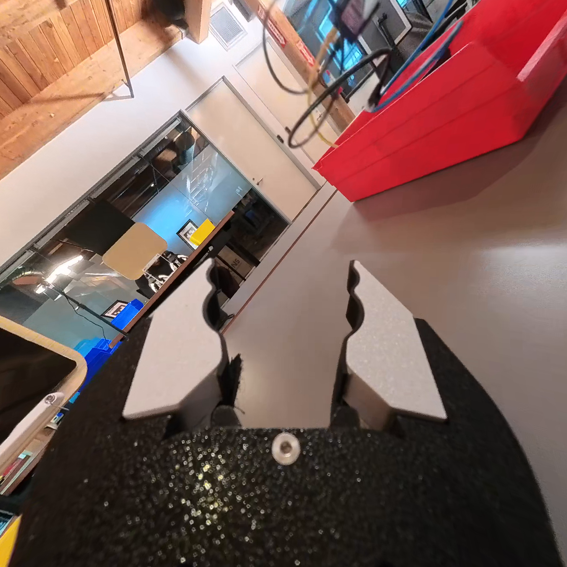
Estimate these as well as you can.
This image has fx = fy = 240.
Operator: distance camera the spot at (32, 303)
Give it in meters.
Robot: 3.08 meters.
Operator: In this picture, how far from the camera is the spot at (336, 171), in meters?
Robot: 0.41 meters.
Operator: If you measured from the camera, would the spot at (296, 205) or the spot at (26, 135) be closer?
Robot: The spot at (26, 135).
Operator: Between the spot at (336, 171) and the spot at (532, 343), what's the distance, in meters?
Robot: 0.37 meters.
Operator: how far away is the spot at (464, 522) from the spot at (26, 135)
Give it in meters.
Robot: 4.58 meters.
